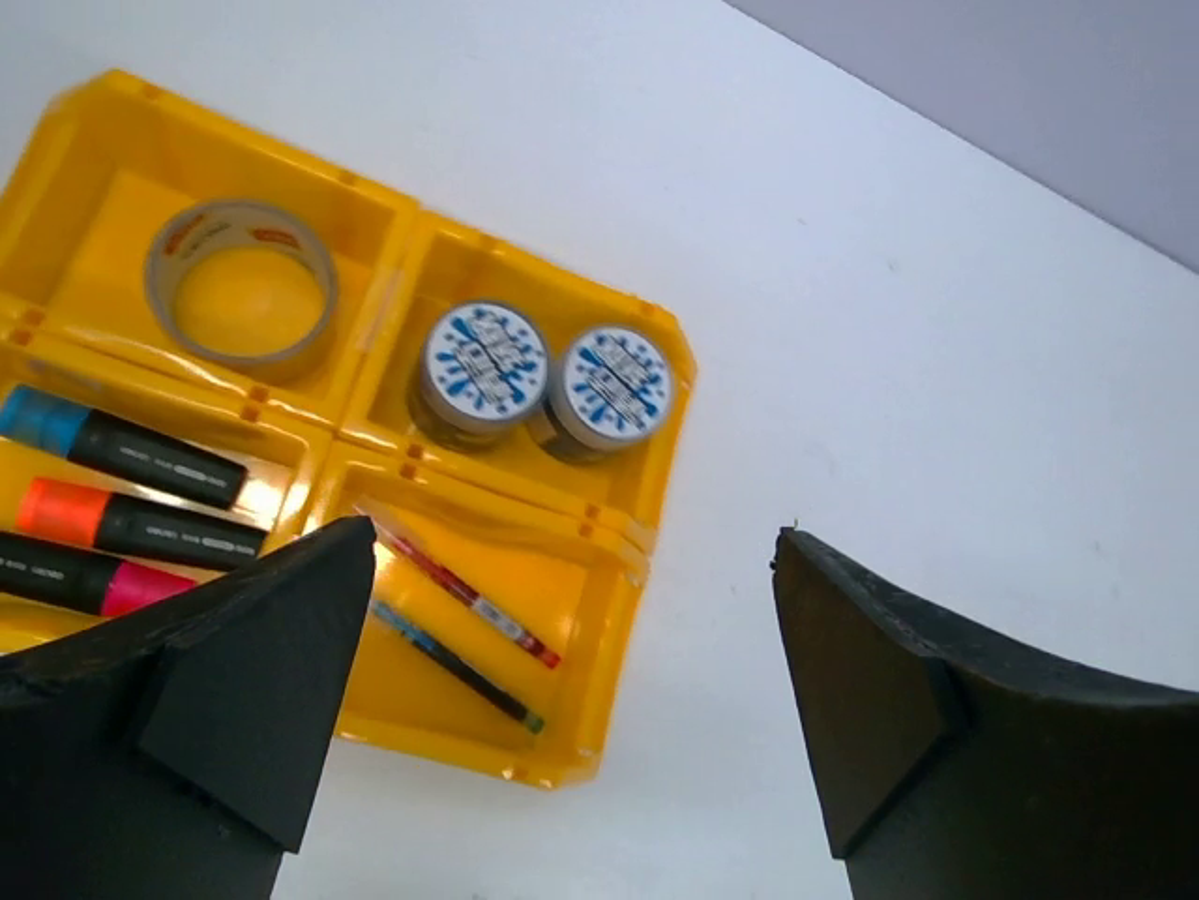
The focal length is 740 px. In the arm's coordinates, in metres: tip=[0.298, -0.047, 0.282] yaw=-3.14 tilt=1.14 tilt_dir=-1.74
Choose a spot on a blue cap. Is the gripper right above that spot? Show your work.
Blue cap: at (40, 420)
Where the gripper would land: (411, 590)
Offset right in the image ~ -0.175 m
Offset up in the image ~ 0.071 m
Image right, in the arm's axes = (cos(yaw), sin(yaw)) = (cos(-3.14), sin(-3.14)) = (-1.000, -0.002)
Image up, in the arm's axes = (-sin(yaw), cos(yaw)) = (0.002, -1.000)
Move = offset right * image right + offset up * image up = -0.175 * (-1.000, -0.002) + 0.071 * (0.002, -1.000) = (0.175, -0.071) m
Goal = tip + move = (0.298, -0.047) + (0.175, -0.071) = (0.473, -0.118) m
Distance to move = sqrt(0.175**2 + (-0.071)**2) = 0.189 m
Lined up (within 0.02 m)? 0.189 >= 0.02, so no
